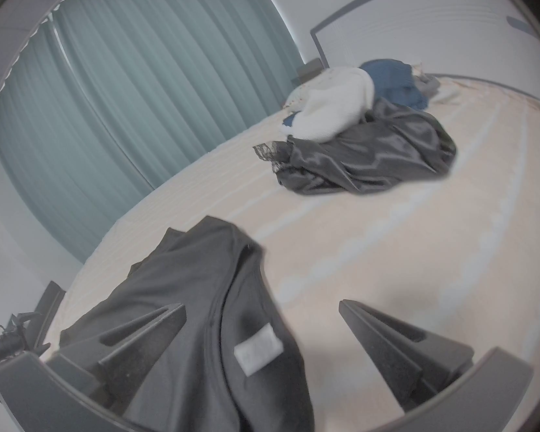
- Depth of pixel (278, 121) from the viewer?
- 71.5 cm.
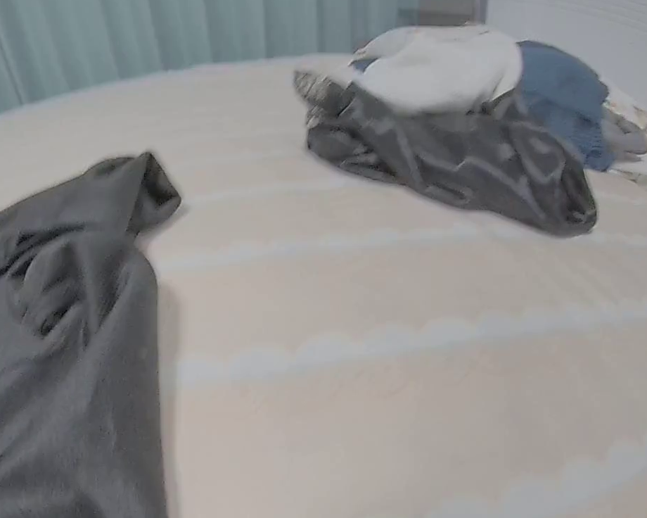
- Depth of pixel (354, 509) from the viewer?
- 9.9 cm.
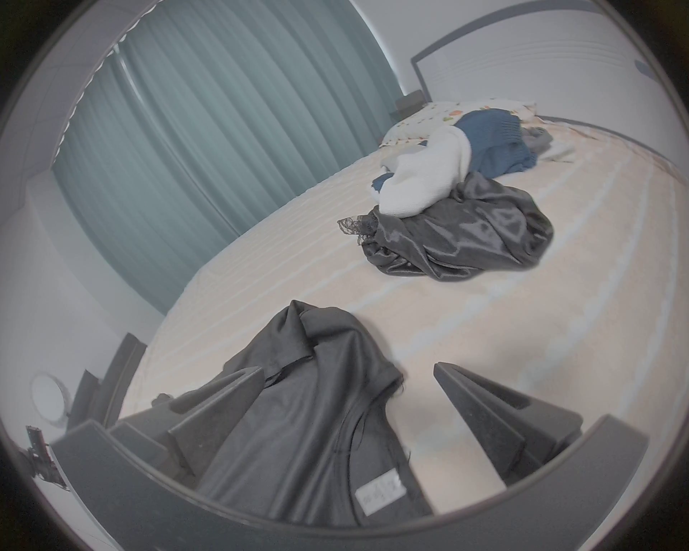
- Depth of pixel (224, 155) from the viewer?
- 108.2 cm.
